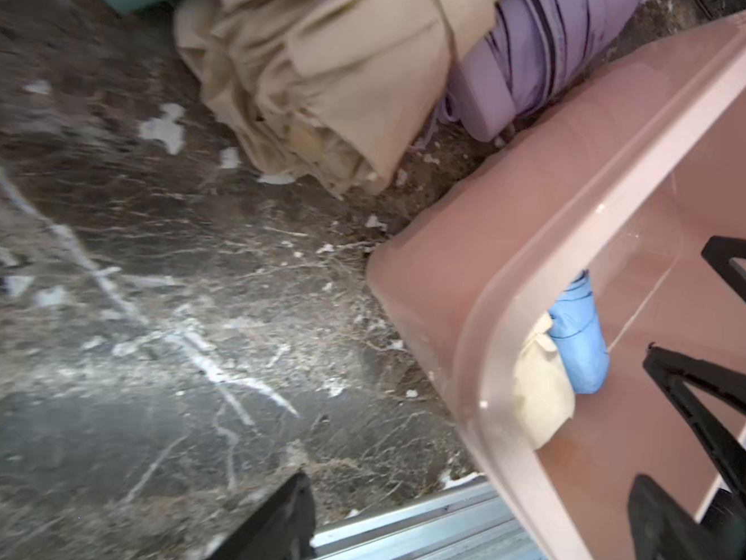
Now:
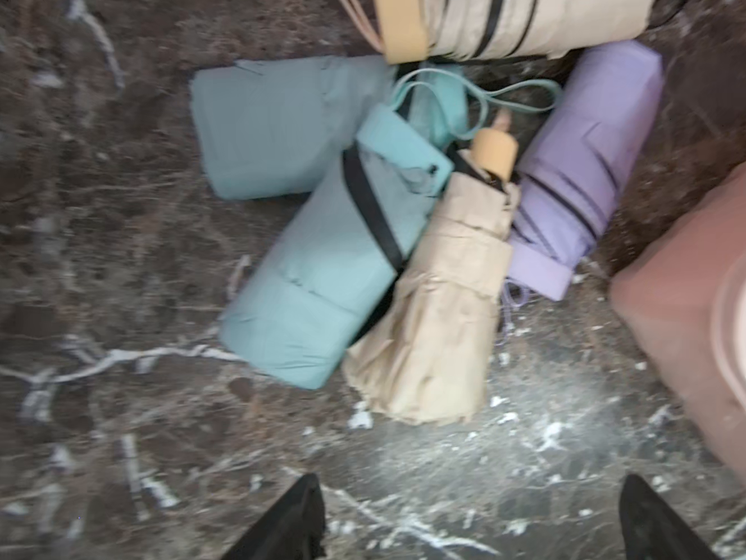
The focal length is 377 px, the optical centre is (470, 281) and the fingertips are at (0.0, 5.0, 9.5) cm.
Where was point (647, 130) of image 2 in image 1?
[624, 20]
